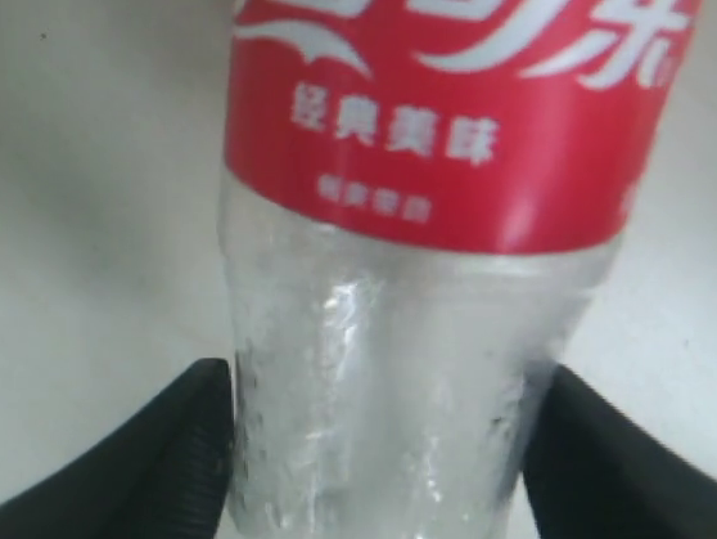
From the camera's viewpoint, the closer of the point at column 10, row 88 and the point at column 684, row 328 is the point at column 10, row 88.
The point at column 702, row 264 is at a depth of 0.149 meters.
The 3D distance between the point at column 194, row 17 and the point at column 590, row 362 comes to 0.120 meters.
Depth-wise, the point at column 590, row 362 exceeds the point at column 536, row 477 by 0.046 meters.
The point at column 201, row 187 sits 0.136 meters from the camera.
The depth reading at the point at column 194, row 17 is 0.121 meters.
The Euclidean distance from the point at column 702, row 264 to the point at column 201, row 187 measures 0.116 meters.
